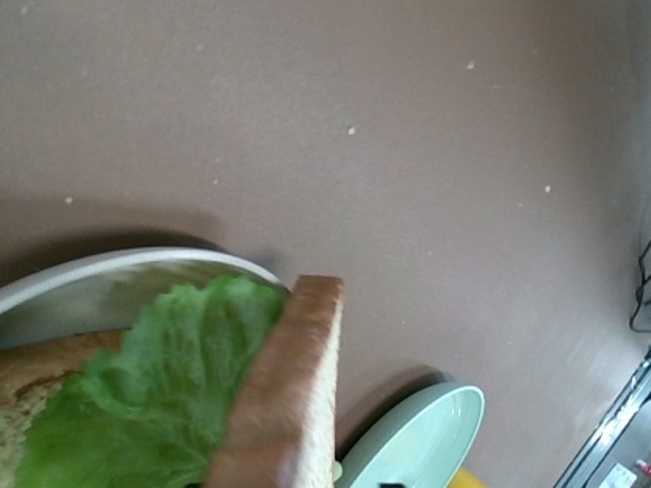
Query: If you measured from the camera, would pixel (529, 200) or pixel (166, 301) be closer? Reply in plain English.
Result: Pixel (166, 301) is closer.
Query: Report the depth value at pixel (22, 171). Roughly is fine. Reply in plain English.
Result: The camera is 18 centimetres from pixel (22, 171).
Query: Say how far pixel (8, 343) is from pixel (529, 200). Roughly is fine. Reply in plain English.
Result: roughly 36 centimetres
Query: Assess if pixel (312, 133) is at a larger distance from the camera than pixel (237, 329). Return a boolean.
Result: true
